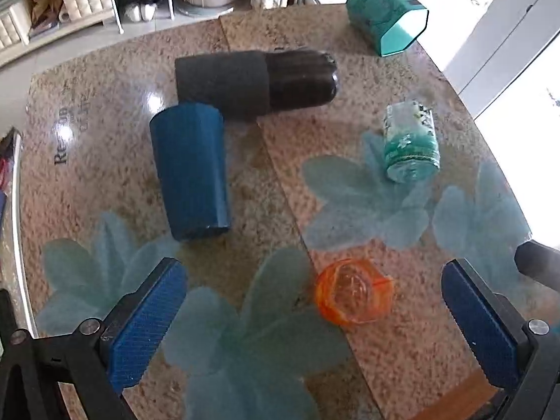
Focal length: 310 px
Q1. Which direction, right or left, should a viewer glance to move from the orange cup at (354, 296) over to the black cylinder at (258, 83) in this picture?
A1. left

Q2. Looking at a transparency of this image from its reverse side, is the green bottle at (411, 143) to the left or right?
A2. left

Q3. If this photo were rotated 180 degrees, would the teal hexagonal box at (385, 16) end up left of centre?
A3. yes

Q4. If some code reports x(the black cylinder at (258, 83)) < x(the green bottle at (411, 143)) for this photo, which way across the image, left or right, does its x-axis run?
A4. right

Q5. If the blue cup at (190, 168) is going to bump into the orange cup at (354, 296) by moving sideways, it has to move which way in the picture, right or left?
A5. right

